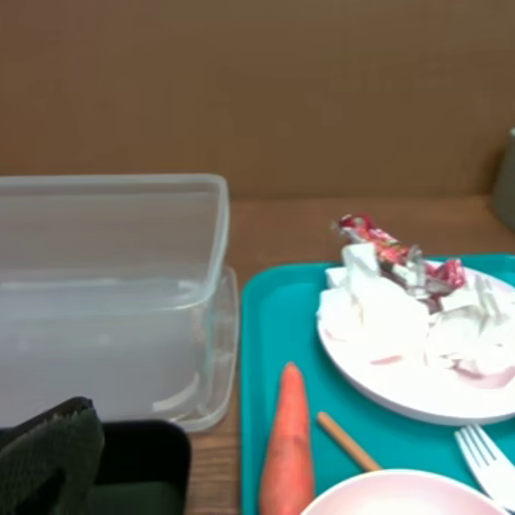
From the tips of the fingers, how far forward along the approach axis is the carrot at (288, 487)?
~91 millimeters

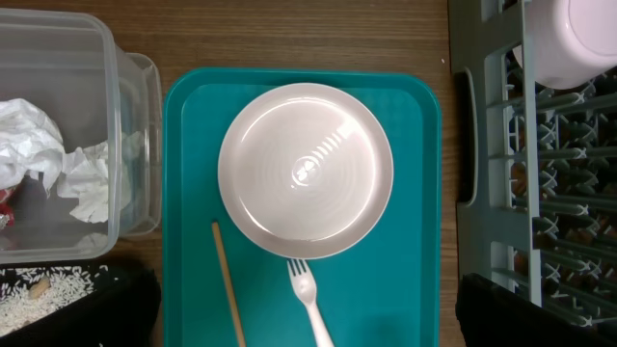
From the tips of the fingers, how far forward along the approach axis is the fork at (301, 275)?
~192 millimeters

